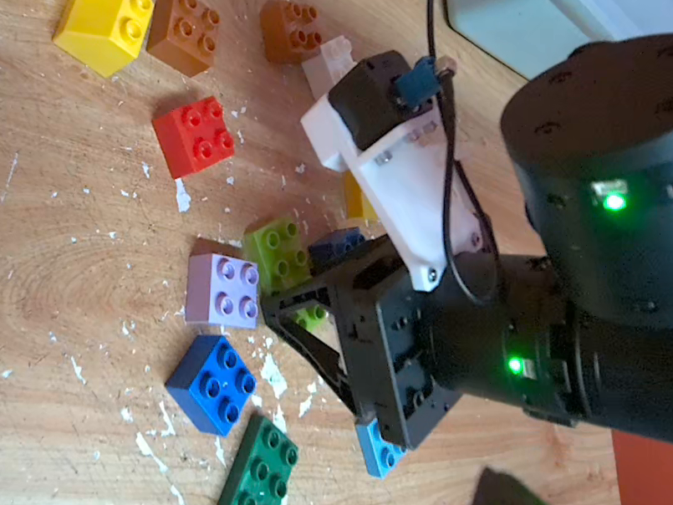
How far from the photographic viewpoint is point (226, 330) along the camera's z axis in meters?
0.303

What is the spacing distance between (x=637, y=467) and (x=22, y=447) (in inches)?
29.05

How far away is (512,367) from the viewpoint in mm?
256

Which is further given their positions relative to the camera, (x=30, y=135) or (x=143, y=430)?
(x=143, y=430)

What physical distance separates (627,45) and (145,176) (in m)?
0.200

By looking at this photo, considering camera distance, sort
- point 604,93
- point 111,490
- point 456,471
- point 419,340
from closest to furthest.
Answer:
point 604,93 → point 111,490 → point 419,340 → point 456,471

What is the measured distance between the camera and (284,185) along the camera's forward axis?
35.4cm

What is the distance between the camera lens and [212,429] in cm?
27.8

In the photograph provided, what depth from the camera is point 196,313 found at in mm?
279

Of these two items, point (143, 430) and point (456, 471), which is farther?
point (456, 471)

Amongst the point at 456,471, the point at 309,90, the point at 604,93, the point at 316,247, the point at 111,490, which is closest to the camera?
the point at 604,93

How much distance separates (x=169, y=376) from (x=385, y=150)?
14.3 cm

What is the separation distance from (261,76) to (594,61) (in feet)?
0.627

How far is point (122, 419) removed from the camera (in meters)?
0.249

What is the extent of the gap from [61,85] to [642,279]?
23.1 centimetres

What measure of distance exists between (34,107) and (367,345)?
179 mm

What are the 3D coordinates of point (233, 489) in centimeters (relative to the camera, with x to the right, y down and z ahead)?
(-5.4, 11.0, 29.1)

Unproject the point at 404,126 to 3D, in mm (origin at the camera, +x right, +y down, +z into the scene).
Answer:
(28, -54, 263)

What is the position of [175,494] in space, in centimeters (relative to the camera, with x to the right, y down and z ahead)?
(-7.7, 10.7, 26.9)

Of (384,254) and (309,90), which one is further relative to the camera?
(309,90)

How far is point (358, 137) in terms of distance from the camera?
0.265m

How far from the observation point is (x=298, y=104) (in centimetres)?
37.2

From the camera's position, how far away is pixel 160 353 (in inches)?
10.57
